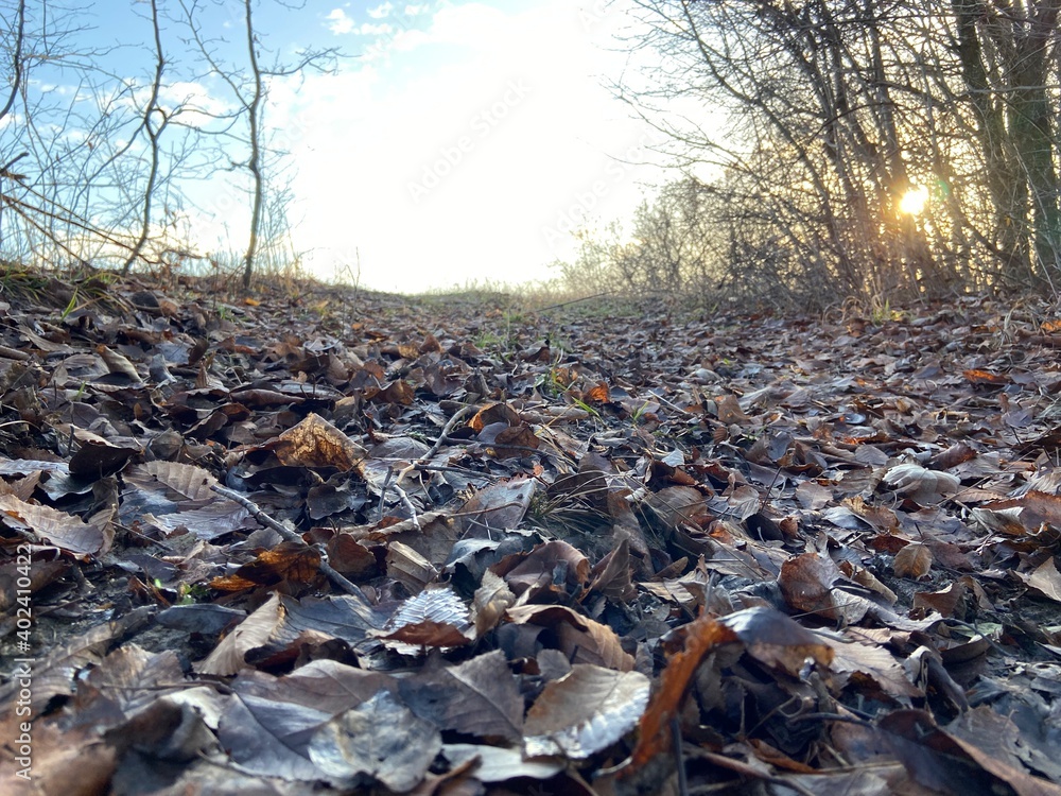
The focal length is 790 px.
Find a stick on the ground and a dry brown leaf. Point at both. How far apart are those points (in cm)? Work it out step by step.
Stick on the ground: at (295, 539), depth ≈ 47.8 cm
Dry brown leaf: at (316, 446), depth ≈ 62.5 cm
Difference across the image ≈ 5.5 cm
Depth difference = 62.5 - 47.8 = 14.7 cm
Straight-line distance = √(difference across the image² + depth difference²) = √(5.5² + 14.7²) = 15.7 cm
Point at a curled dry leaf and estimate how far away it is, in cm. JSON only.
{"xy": [585, 712], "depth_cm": 33.0}
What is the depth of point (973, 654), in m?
0.440
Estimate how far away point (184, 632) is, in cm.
40.4
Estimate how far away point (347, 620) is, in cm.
41.8
